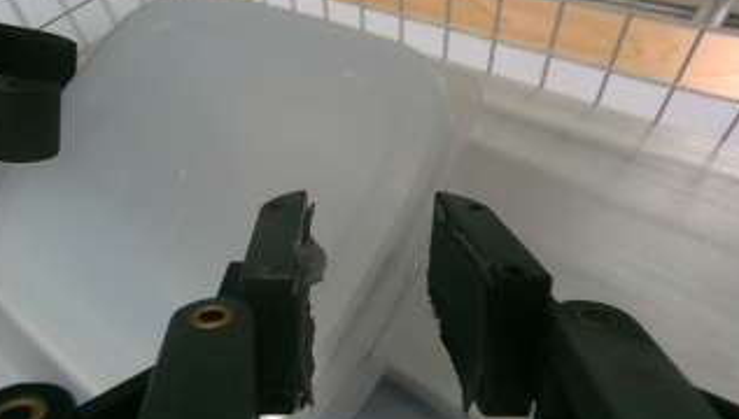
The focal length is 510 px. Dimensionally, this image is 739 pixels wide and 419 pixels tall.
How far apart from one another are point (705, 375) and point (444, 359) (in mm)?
77

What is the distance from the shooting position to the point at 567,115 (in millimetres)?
233

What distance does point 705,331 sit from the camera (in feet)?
0.554

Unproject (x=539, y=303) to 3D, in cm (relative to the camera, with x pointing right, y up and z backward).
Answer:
(2.3, -1.3, -7.2)

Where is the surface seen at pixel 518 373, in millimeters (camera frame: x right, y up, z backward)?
(21, -24, -75)

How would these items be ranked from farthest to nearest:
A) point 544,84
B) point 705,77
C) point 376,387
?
point 705,77 → point 544,84 → point 376,387

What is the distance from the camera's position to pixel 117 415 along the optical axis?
5.7 cm

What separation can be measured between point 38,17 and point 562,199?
0.379m

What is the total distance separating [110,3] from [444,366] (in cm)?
34.9

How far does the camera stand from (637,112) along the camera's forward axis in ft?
0.795

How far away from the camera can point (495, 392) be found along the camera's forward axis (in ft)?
0.247

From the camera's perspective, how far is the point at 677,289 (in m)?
0.178

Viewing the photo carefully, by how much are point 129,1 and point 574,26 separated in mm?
306

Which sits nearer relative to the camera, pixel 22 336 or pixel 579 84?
pixel 22 336

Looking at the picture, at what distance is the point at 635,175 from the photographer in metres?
0.210

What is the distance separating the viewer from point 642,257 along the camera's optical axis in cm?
18.6

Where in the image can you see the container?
(185, 138)

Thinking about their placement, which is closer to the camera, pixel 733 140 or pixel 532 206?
pixel 532 206
